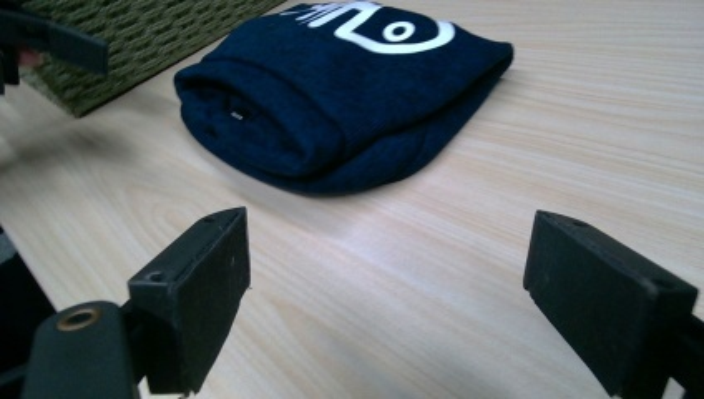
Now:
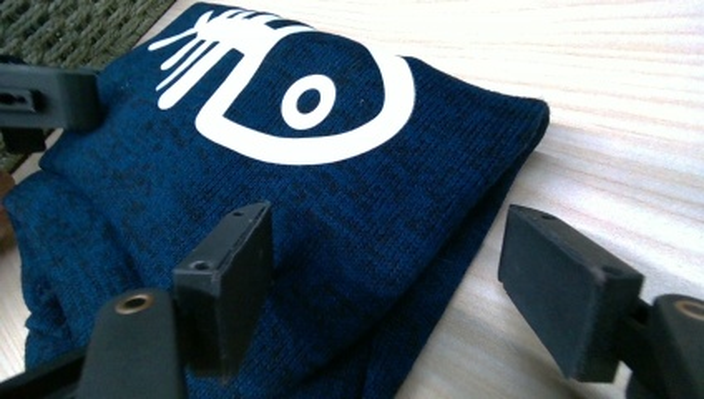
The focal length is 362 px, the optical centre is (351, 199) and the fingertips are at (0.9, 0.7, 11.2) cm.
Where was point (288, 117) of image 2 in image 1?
[387, 35]
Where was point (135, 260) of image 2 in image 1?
[298, 83]
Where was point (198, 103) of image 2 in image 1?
[335, 26]
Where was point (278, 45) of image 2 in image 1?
[380, 9]
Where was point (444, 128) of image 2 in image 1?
[467, 45]
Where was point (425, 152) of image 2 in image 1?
[459, 51]
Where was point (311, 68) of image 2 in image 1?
[401, 19]
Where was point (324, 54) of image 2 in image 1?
[407, 15]
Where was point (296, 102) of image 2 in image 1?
[392, 30]
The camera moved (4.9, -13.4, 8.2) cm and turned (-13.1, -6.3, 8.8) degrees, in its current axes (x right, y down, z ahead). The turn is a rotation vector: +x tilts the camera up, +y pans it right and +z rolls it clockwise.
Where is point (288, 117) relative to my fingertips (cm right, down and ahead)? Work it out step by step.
Match in image 1: (387, 35)
Lens distortion: small
Without the rotation = (387, 35) rotated by (13.1, 6.3, -8.8) degrees = (399, -90)
Shift in y = -90 - 117 = -207 px
Pixels from centre = -90 - 199 = -289 px
Depth = (focal length * move down - pixels from centre * move ahead) / shift = (362 * (-13.4) - (-289) * 8.2) / (-207) = (-4850.8 - (-2369.8)) / (-207) = -2481 / (-207) = 12.0 cm
Right of the camera = (x - centre x) * depth / focal length = (288 - 351) * 12.0 / 362 = -2.1 cm
Down from the camera = (y - centre y) * depth / focal length = (117 - 199) * 12.0 / 362 = -2.7 cm
From the fingertips = (right, down, depth) - fingertips = (-2.1, -2.7, 12.0) - (0.9, 0.7, 11.2) = (-3.0, -3.4, 0.8) cm
If I closed now, would that point be between the fingertips? no
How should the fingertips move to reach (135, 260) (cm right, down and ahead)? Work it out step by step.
Match in image 1: (298, 83)
Lens distortion: small
Without the rotation = (298, 83) rotated by (13.1, 6.3, -8.8) degrees = (309, -7)
Shift in y = -7 - 260 = -267 px
Pixels from centre = -7 - 199 = -206 px
Depth = (focal length * move down - pixels from centre * move ahead) / shift = (362 * (-13.4) - (-206) * 8.2) / (-267) = (-4850.8 - (-1689.2)) / (-267) = -3161.6 / (-267) = 11.8 cm
Right of the camera = (x - centre x) * depth / focal length = (135 - 351) * 11.8 / 362 = -7.0 cm
Down from the camera = (y - centre y) * depth / focal length = (260 - 199) * 11.8 / 362 = 2.0 cm
From the fingertips = (right, down, depth) - fingertips = (-7.0, 2.0, 11.8) - (0.9, 0.7, 11.2) = (-7.9, 1.3, 0.6) cm
If I closed now, would that point be between the fingertips? no
